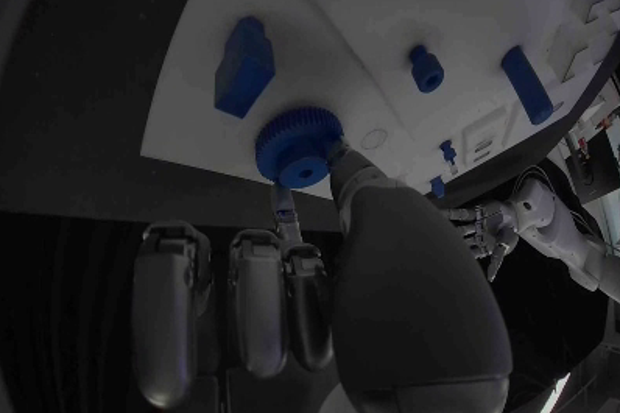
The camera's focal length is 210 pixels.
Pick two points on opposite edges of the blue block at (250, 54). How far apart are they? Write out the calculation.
Real span: about 3.2 cm
Edge pixels: (232, 114), (261, 22)
Apparent span = sqrt((261 - 232)^2 + (114 - 22)^2) = 96 px
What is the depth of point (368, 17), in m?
0.06
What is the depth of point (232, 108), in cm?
6.7
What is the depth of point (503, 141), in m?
0.22
